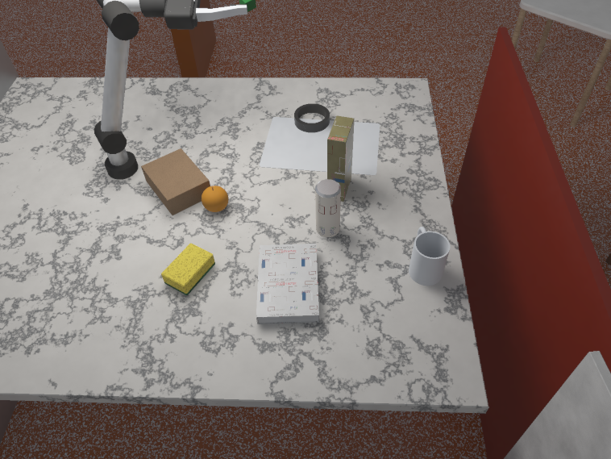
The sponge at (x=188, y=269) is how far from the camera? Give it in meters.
1.1 meters.
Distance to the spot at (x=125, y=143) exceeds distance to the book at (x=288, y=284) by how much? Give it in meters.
0.2 meters.
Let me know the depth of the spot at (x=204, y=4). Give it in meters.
2.7 meters.
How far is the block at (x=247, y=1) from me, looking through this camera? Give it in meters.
1.2 meters.
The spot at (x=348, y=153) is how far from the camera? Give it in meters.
1.2 meters.
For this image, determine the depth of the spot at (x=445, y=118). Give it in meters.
2.5 meters.
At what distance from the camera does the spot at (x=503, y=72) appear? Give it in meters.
1.4 meters.
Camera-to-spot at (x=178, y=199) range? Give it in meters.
1.2 meters.
